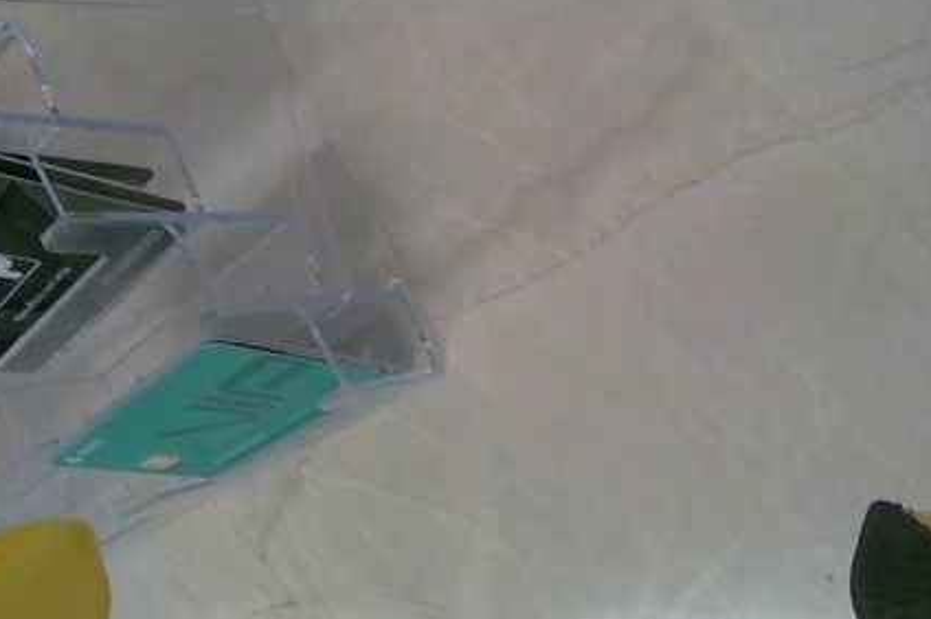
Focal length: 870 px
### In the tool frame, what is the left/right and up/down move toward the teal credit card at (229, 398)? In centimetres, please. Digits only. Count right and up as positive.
-5.9, -5.2

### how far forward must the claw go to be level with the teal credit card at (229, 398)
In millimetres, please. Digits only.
98

